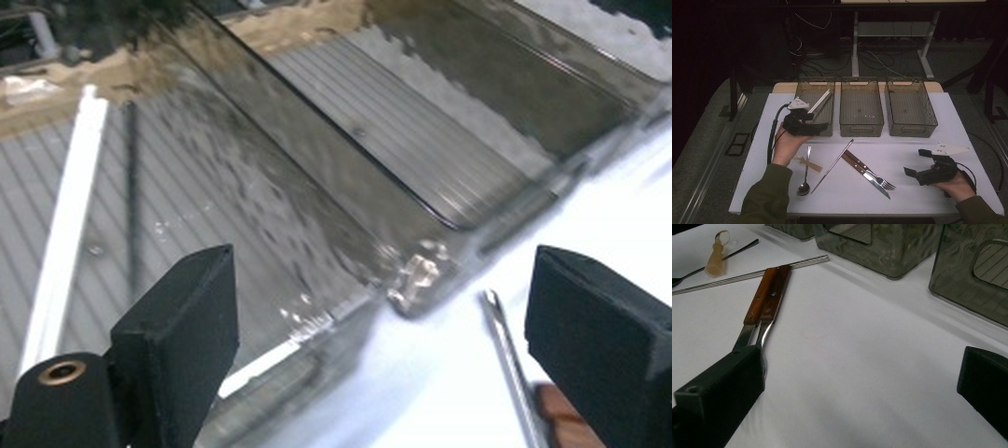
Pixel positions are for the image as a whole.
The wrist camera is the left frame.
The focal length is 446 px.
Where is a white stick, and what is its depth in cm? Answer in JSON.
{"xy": [62, 246], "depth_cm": 22.4}
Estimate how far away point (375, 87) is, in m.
0.34
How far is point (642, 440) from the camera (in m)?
0.07
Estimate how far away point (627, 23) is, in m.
0.38
